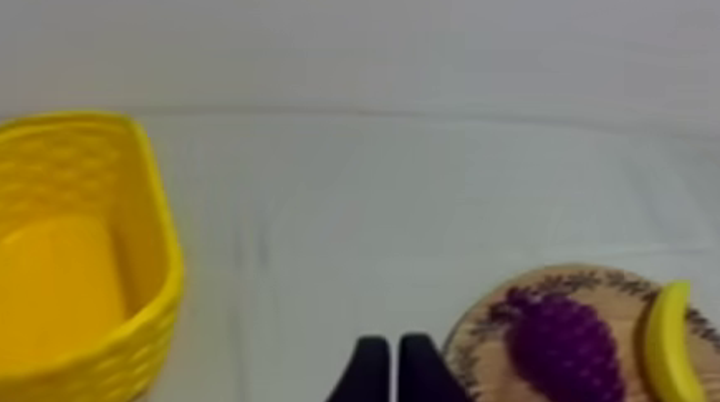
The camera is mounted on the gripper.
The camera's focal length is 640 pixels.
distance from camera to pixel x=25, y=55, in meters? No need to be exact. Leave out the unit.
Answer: 0.64
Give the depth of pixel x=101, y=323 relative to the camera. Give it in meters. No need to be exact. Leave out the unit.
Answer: 0.50
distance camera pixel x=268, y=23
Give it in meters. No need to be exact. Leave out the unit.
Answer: 0.67
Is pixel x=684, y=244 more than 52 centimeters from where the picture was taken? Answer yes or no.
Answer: yes
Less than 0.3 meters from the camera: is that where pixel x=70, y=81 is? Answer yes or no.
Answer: no
